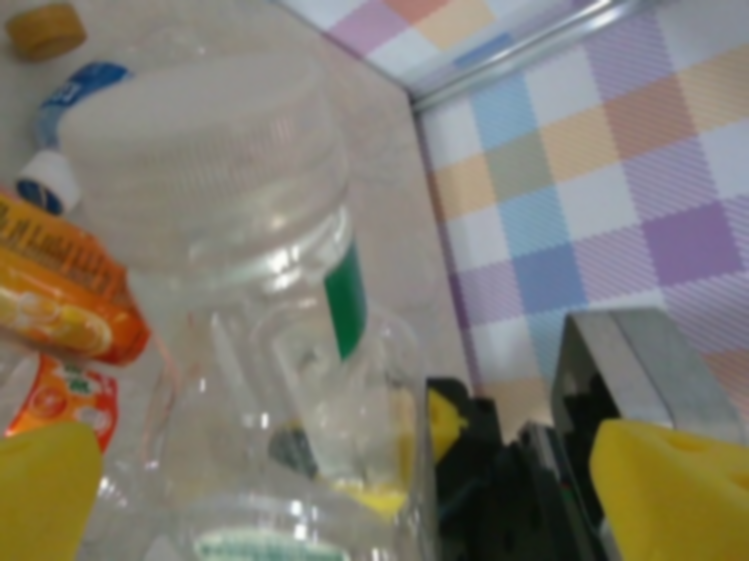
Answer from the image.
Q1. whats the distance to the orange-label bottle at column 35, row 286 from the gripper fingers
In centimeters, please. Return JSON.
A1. {"result_cm": 19.1}

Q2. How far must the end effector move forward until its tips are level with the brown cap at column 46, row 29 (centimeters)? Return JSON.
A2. {"result_cm": 24.2}

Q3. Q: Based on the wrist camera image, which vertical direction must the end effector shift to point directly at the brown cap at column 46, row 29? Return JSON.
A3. {"result": "up"}

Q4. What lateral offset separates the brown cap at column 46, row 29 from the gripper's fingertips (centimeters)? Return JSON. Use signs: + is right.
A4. {"right_cm": -16.9}

